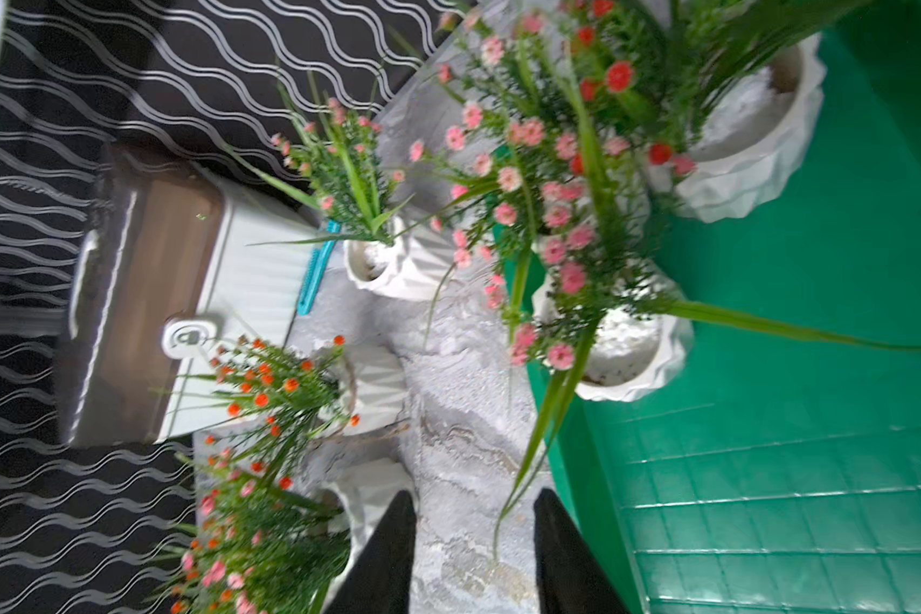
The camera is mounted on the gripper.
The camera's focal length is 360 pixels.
Suppose the image is rotated 180 degrees. Which of the pink blossom at (562,354) or the potted gypsophila at (396,253) would end up nearer the top edge? the pink blossom
Pulled directly away from the camera, would the pink blossom at (562,354) lead the way ahead of the potted gypsophila at (396,253)? no
If the potted gypsophila at (396,253) were picked up and set down right beside the pink blossom at (562,354), would it have moved mostly away from the camera or toward the camera? toward the camera
If a cloth were dragged sideways across the view toward the left, which would be the final one it met, the pink blossom at (562,354) or the potted gypsophila at (396,253)? the potted gypsophila
Suppose the potted gypsophila at (396,253) stays put and the pink blossom at (562,354) is blown away from it. Would the pink blossom at (562,354) drift to the right in the photo? yes
